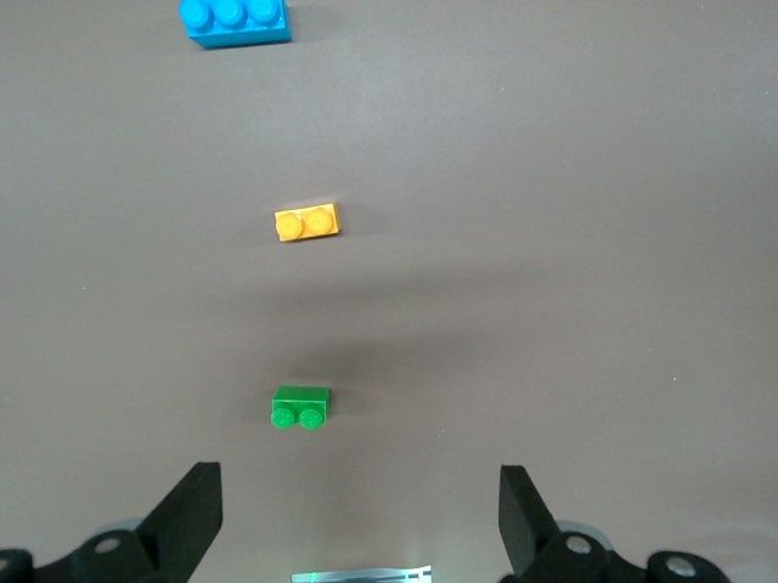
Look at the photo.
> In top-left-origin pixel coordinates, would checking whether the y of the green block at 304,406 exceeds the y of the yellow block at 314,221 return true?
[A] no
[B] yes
[B]
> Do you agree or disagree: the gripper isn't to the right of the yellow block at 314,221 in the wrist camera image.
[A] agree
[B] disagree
[B]
